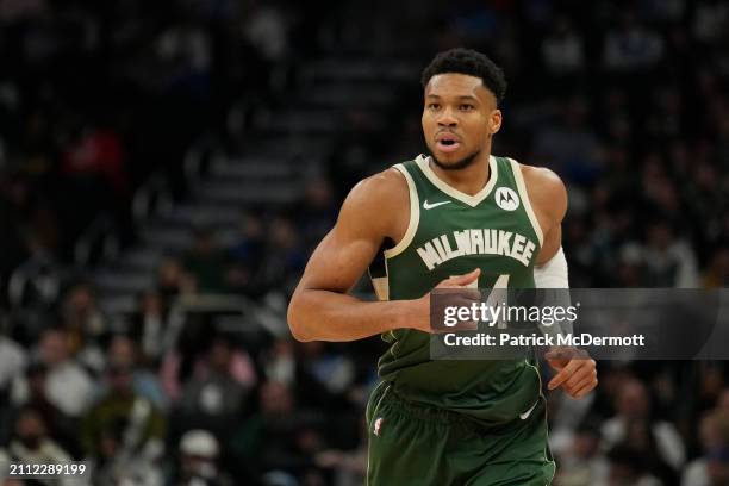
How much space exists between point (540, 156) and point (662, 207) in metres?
1.78

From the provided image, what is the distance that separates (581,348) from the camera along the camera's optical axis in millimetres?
6219

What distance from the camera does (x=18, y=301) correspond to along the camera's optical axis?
1524 centimetres

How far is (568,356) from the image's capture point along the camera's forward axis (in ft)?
19.9

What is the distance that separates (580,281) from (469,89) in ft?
23.8

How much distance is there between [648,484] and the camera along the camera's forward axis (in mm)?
10641

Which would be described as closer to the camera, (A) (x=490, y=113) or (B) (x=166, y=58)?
(A) (x=490, y=113)

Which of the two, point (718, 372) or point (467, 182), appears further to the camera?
point (718, 372)

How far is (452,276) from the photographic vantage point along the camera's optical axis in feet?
19.1

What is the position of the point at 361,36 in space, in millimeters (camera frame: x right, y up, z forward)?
(-40, 2806, 20500)

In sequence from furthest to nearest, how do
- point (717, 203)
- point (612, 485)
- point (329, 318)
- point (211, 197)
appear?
1. point (211, 197)
2. point (717, 203)
3. point (612, 485)
4. point (329, 318)

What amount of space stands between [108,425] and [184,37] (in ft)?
28.0

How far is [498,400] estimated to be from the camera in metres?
6.15

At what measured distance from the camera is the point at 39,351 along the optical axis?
13195mm

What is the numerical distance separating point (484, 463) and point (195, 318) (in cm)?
781

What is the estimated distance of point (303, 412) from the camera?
40.5ft

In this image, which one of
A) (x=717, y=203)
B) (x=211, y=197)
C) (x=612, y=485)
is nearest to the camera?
(x=612, y=485)

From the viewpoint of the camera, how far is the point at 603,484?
10875 millimetres

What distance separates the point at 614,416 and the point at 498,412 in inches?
222

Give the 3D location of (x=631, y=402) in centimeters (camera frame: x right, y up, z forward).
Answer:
(199, -118, 1123)

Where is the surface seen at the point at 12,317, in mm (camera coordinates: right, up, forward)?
(-3369, -713, 14453)

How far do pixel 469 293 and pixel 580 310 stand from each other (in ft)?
3.01

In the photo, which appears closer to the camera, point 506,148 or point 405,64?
point 506,148
